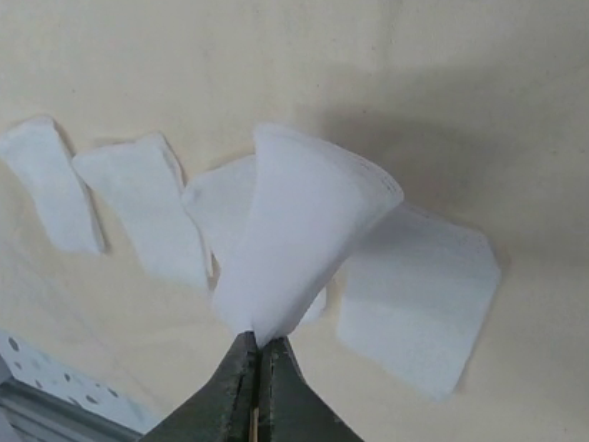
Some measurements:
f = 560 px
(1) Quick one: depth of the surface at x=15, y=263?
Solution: 33.3 centimetres
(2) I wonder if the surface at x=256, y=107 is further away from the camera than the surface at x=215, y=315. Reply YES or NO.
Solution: NO
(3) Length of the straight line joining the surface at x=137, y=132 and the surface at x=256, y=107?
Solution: 6.1 centimetres
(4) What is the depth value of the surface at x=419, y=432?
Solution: 21.2 centimetres
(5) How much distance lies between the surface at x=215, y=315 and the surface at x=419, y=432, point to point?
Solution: 10.1 centimetres
